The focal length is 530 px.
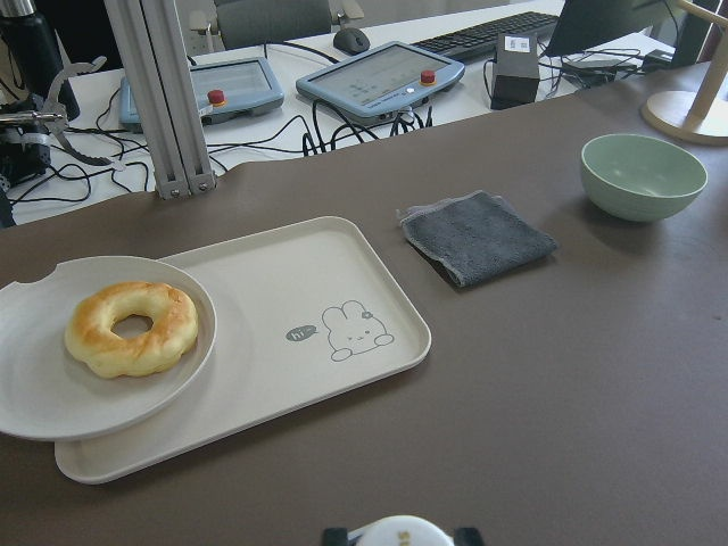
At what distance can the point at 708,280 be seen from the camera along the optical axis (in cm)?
53.6

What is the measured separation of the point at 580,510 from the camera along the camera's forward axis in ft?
1.202

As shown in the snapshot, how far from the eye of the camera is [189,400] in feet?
1.399

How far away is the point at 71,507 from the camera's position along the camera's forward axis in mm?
364

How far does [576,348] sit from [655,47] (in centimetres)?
104.9

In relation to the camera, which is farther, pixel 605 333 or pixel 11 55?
pixel 11 55

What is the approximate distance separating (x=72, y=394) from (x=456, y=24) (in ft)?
4.136

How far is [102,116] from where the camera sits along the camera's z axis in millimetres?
1004

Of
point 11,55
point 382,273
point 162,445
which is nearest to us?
point 162,445

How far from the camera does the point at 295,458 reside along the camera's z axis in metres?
0.392

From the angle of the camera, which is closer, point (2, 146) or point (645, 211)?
point (645, 211)

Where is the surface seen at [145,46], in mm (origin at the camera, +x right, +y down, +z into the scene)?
(-214, -224, 515)

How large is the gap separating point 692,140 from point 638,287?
1.160 feet

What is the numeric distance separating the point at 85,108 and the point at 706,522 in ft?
3.727

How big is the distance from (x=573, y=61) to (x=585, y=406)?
919 millimetres

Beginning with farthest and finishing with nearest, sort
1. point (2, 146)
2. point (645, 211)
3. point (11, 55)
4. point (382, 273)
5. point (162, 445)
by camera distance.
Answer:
point (11, 55), point (2, 146), point (645, 211), point (382, 273), point (162, 445)

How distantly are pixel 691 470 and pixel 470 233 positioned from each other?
293mm

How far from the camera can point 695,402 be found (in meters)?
0.430

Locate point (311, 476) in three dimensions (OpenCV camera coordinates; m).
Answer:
(-0.039, 0.145, 0.383)

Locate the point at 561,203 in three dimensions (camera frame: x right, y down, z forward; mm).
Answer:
(234, -87, 630)

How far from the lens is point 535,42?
108.0cm

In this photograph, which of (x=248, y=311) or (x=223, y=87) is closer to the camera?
(x=248, y=311)

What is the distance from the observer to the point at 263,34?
197.3 centimetres
